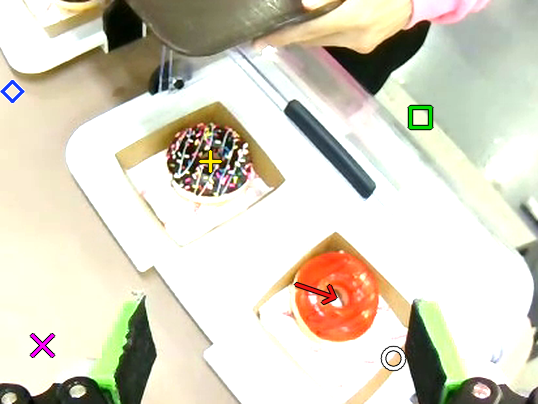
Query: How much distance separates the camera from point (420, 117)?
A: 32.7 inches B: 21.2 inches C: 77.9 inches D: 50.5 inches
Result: C: 77.9 inches
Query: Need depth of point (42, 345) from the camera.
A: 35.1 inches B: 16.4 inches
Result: B: 16.4 inches
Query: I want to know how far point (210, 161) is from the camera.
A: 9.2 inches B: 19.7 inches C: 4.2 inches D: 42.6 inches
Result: B: 19.7 inches
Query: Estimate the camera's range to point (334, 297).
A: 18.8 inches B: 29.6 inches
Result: A: 18.8 inches
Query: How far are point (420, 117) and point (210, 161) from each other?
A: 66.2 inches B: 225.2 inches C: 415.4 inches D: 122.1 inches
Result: A: 66.2 inches
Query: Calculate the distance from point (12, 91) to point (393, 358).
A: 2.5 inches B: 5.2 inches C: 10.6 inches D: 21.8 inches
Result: D: 21.8 inches
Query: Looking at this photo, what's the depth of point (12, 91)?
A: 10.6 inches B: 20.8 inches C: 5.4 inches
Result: B: 20.8 inches
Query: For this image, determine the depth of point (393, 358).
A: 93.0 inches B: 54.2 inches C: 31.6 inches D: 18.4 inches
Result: D: 18.4 inches
